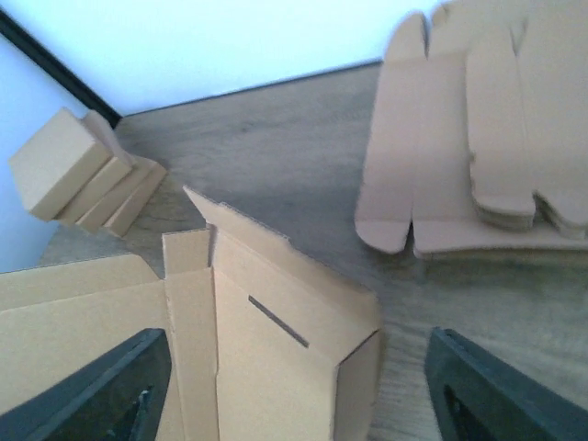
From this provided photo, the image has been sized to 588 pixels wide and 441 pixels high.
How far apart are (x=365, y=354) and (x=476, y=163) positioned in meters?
0.288

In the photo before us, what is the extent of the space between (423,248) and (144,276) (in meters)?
0.231

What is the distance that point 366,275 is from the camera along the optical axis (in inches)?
14.48

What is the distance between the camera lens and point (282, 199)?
47.1 cm

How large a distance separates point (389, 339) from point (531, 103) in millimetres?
272

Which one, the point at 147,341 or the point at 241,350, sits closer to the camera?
the point at 147,341

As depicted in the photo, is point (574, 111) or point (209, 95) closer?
point (574, 111)

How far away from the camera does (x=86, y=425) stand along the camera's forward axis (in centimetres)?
6.4

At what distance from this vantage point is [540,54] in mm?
370

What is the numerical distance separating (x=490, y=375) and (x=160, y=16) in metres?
0.670

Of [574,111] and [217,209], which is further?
[574,111]

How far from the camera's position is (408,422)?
0.289 metres

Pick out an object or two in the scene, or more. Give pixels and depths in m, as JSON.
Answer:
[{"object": "slotted panel", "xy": [267, 358], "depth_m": 0.202}]

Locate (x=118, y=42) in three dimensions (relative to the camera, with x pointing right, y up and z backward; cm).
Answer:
(-31.7, 32.3, -64.5)

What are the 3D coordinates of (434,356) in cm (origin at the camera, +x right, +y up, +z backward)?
(3.9, -3.7, -9.8)

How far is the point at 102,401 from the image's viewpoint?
0.225 ft

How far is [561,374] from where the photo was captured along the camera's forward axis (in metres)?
0.262

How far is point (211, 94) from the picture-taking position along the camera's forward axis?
0.710m
